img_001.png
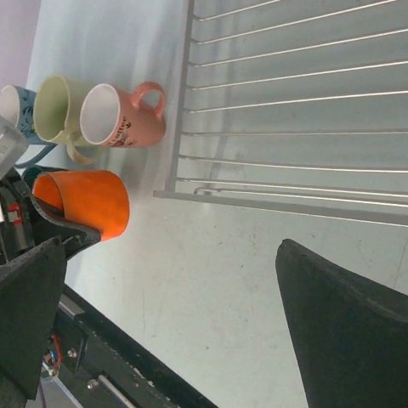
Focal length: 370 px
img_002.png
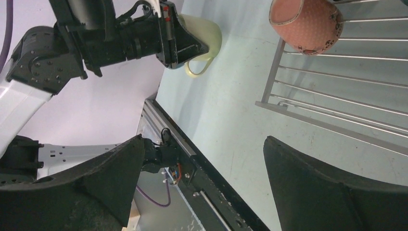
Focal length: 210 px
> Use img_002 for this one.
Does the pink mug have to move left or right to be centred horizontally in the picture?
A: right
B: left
B
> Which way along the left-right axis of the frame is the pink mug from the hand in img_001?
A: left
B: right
A
